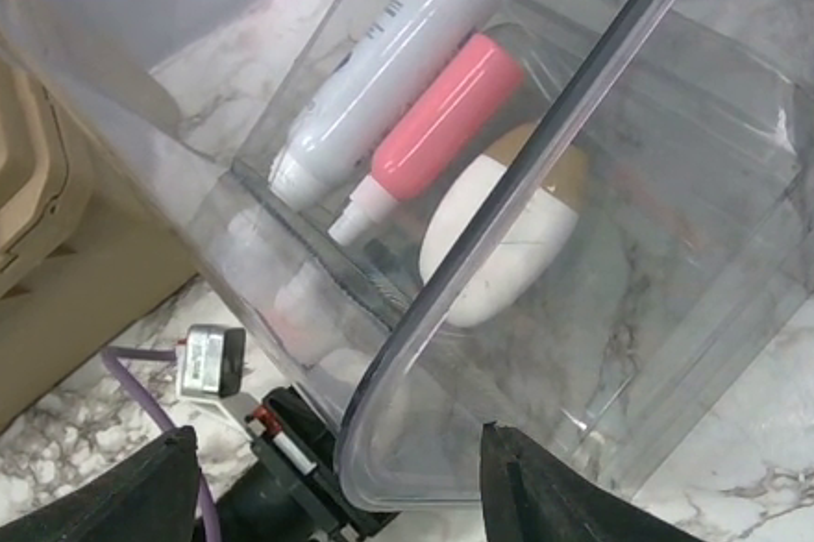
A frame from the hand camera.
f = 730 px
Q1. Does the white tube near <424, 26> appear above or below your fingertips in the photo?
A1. Above.

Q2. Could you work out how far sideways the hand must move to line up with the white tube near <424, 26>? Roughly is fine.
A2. 0.03 m right.

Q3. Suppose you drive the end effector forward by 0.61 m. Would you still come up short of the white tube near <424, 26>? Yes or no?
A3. No.

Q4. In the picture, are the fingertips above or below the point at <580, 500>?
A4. Above.

